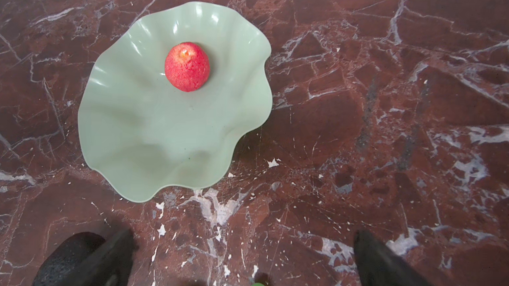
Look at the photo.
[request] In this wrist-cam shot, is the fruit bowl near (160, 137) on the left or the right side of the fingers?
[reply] Left
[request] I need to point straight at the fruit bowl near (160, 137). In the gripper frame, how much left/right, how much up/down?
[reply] Left by 0.103m and down by 0.071m
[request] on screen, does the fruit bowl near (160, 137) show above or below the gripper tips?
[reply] Above
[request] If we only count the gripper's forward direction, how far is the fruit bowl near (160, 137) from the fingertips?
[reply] ~0.185m
